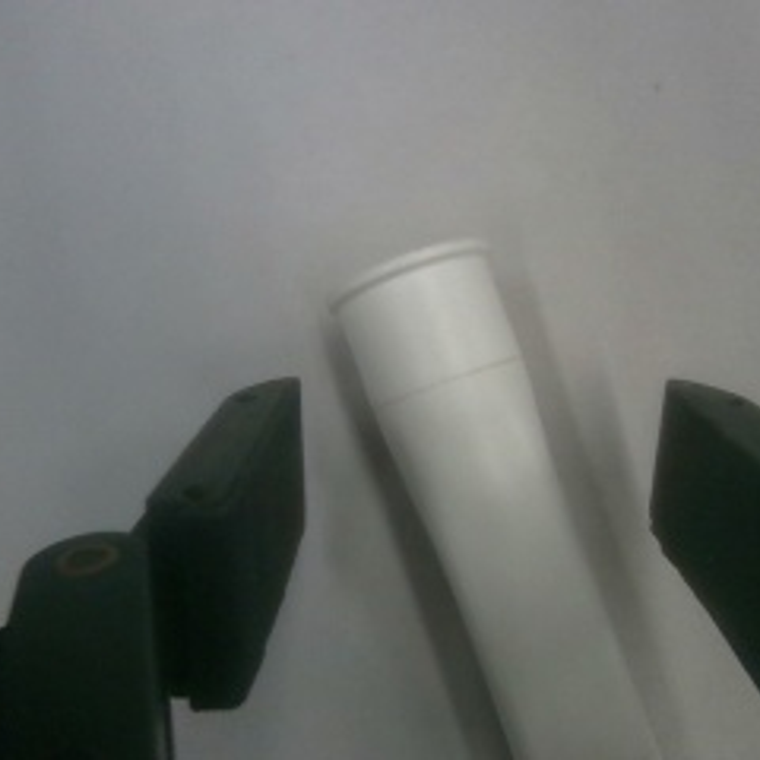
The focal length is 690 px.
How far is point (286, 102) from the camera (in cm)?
12.3
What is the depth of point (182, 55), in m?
0.124
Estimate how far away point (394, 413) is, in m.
0.098
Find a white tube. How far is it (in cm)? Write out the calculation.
Location: (419, 315)
Edges: (435, 538), (561, 495)
Apparent size = sqrt((561 - 435)^2 + (538 - 495)^2) = 133 px
Physical size: about 1.9 cm
Depth = focal length * physical size / apparent size = 690 * 1.9 / 133 = 9.9 cm
